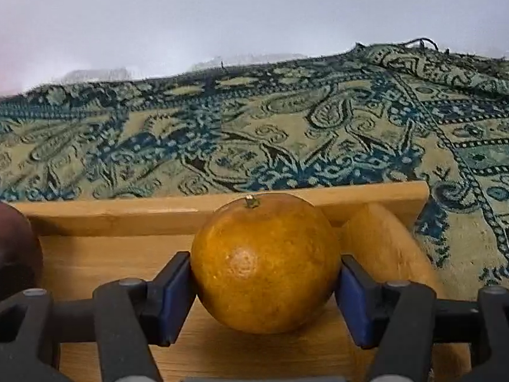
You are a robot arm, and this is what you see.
Q1. Would a 6.9 cm gap between the fingers be too small for the orange @ <265, 257>? Return a boolean.
A1. false

Q2. To put the wooden tray @ <92, 243> where the orange @ <265, 257> is, should it go right or left in the photo?
A2. right

Q3. From the camera's point of view, does the orange @ <265, 257> need to move closer or farther to get to the wooden tray @ <92, 243>?
A3. farther

